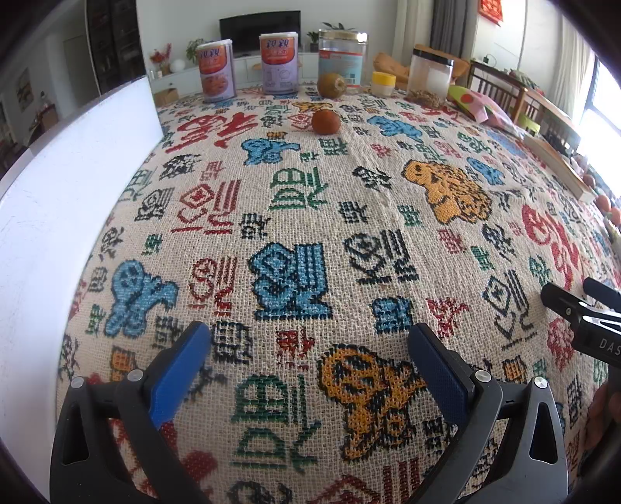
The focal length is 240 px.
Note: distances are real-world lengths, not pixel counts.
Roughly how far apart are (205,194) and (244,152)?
68 millimetres

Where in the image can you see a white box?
(70, 186)

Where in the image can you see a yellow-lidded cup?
(384, 83)

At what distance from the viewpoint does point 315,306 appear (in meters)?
0.12

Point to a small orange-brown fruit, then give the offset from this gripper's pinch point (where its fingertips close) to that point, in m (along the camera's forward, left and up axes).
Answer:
(326, 122), offset (0.095, -0.020, 0.178)

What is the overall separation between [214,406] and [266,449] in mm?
31

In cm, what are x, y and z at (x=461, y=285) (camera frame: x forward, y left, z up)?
(12.6, -9.6, -1.8)

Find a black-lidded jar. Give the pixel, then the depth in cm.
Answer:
[430, 81], 32.1 cm

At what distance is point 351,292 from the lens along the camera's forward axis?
127 mm

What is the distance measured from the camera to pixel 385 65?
138.8cm

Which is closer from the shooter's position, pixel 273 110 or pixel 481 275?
pixel 481 275

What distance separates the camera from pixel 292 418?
0.290ft

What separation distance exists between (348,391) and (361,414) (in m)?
0.01

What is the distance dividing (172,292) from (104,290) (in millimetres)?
62

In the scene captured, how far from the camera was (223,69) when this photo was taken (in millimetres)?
298

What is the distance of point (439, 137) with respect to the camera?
26.3 centimetres

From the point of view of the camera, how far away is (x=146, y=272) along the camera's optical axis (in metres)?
0.13

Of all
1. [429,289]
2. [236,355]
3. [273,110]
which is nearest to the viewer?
[236,355]

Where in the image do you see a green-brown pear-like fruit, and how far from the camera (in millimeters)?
[331, 85], 310 millimeters

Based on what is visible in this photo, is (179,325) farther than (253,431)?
Yes

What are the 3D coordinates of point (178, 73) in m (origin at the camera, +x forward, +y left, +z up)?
(1.787, 1.432, 2.041)

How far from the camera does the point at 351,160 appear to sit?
0.21 metres

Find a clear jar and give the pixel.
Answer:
(342, 58)
